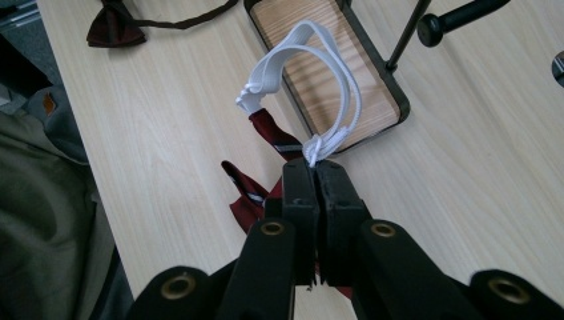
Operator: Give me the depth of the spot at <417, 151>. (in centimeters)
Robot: Its depth is about 29.9cm.
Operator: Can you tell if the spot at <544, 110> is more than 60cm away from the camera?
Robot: No.
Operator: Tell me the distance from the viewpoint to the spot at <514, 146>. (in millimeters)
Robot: The depth is 295mm.
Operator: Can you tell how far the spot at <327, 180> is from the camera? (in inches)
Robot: Looks like 3.6in.
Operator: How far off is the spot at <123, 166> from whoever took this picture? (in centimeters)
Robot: The spot at <123, 166> sits about 31.2cm away.
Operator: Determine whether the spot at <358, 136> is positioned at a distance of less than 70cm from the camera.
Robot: Yes.
